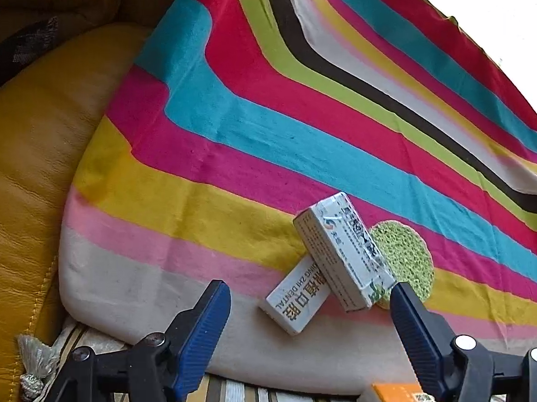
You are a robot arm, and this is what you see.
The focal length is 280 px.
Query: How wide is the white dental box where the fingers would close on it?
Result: 29 millimeters.
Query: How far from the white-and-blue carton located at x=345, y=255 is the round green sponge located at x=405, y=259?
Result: 83 millimeters.
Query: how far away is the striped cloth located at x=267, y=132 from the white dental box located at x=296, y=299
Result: 147 millimeters.
